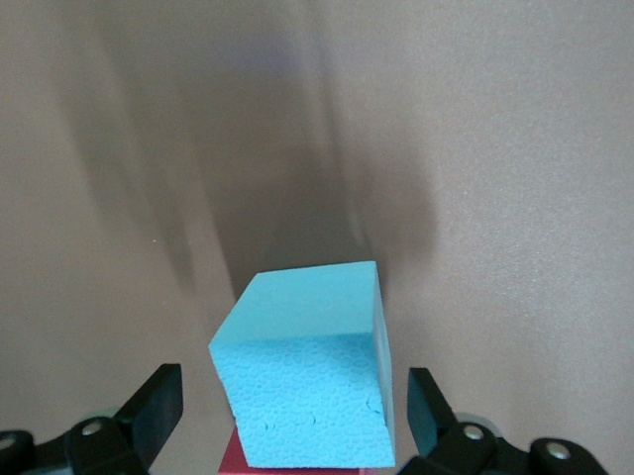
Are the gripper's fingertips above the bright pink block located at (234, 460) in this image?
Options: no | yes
yes
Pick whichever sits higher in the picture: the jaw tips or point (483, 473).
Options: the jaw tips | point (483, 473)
the jaw tips
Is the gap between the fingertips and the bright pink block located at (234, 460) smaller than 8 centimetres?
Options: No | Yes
Yes
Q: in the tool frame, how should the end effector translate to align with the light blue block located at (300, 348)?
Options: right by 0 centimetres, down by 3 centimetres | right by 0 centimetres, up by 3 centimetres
right by 0 centimetres, up by 3 centimetres
